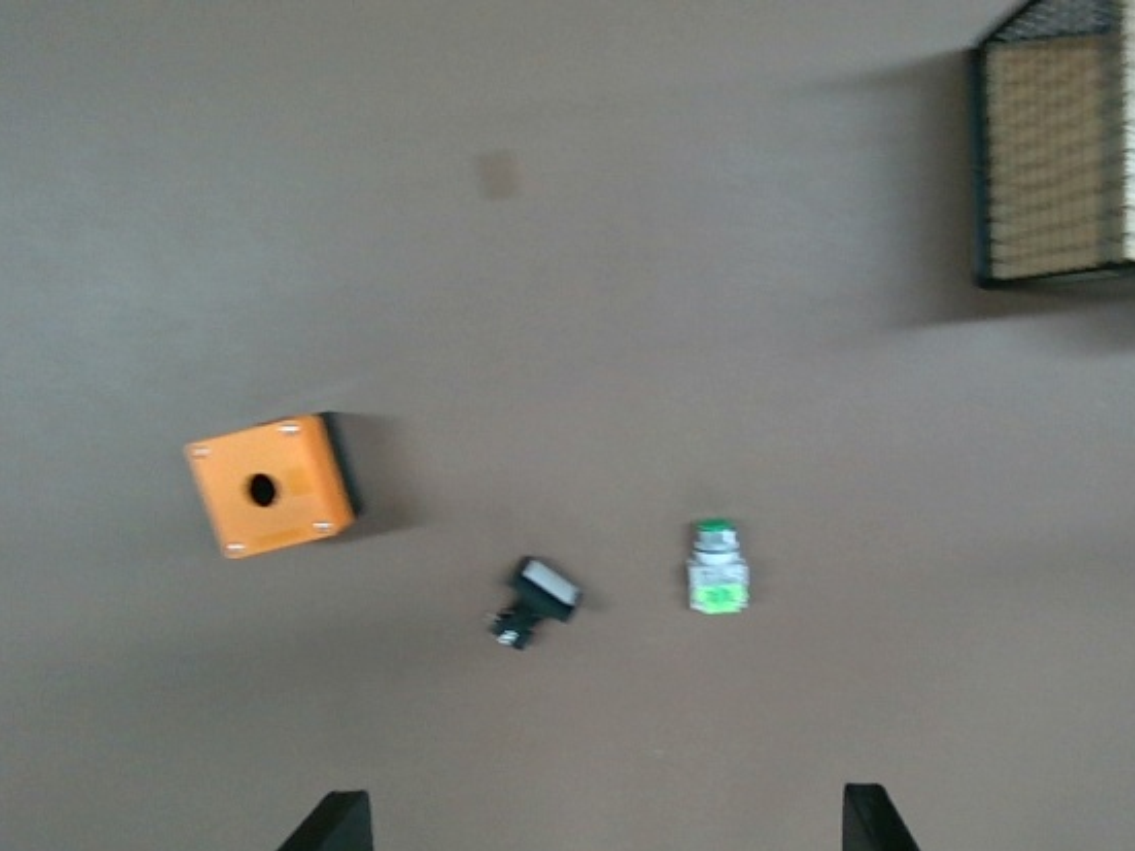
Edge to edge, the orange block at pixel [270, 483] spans 8.1 centimetres.
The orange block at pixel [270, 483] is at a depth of 50.4 centimetres.
